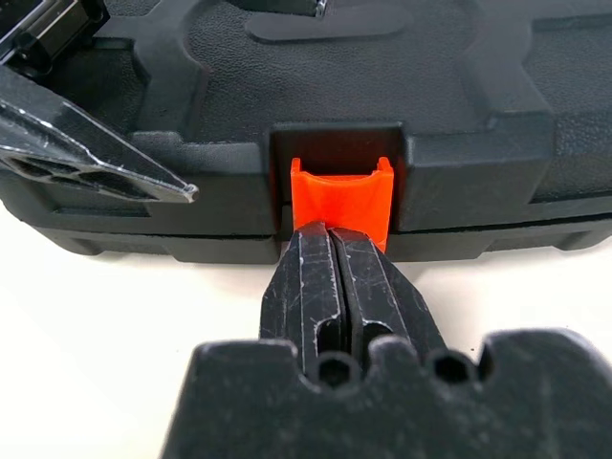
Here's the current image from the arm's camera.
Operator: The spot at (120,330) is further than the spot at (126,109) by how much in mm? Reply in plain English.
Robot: Around 26 mm deeper.
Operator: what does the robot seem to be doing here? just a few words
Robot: working a case's latch
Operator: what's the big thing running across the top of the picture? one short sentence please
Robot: it's a black hard plastic case with a textured surface.
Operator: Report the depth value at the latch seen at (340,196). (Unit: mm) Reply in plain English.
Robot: Looks like 92 mm.
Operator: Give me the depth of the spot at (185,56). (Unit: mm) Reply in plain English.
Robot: 118 mm from the camera.
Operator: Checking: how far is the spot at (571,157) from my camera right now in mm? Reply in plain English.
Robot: I'd say 98 mm.
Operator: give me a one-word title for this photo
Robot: unlatching
